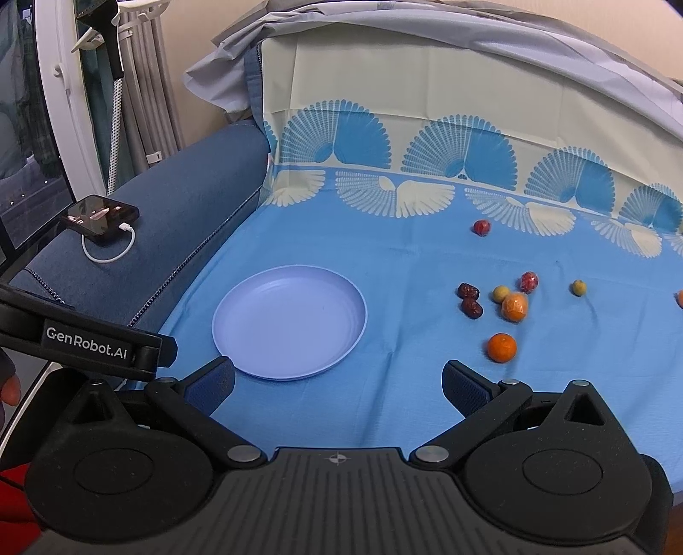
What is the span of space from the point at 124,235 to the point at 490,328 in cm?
50.2

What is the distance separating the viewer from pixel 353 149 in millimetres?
688

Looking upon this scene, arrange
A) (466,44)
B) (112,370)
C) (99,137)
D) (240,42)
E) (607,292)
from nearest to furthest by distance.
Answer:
(112,370)
(607,292)
(466,44)
(240,42)
(99,137)

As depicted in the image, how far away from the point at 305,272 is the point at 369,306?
0.107m

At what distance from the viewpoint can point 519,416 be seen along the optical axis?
0.075 meters

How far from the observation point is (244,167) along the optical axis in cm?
61.9

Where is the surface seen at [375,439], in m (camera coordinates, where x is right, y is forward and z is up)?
(0.035, 0.288, -0.150)

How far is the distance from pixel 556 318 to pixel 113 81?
111.1 centimetres

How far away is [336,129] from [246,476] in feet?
2.408

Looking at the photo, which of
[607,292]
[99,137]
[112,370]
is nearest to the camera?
[112,370]

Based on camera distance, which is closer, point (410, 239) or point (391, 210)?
point (410, 239)

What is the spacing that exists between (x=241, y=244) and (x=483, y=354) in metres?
0.434

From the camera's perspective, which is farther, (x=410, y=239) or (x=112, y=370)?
(x=410, y=239)

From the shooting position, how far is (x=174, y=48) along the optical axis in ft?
2.507

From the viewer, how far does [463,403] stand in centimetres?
10.9

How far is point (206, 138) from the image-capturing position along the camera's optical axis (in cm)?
64.6

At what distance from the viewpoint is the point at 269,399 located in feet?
1.086

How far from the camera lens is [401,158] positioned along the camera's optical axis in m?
0.678

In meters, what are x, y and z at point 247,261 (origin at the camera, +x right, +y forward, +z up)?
(-0.157, 0.529, 0.043)

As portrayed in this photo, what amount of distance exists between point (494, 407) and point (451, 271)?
0.431 meters

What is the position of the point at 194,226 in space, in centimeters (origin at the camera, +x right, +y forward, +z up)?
(-24.1, 48.4, 9.9)

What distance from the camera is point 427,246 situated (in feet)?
1.751

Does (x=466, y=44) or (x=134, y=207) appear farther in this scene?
(x=466, y=44)
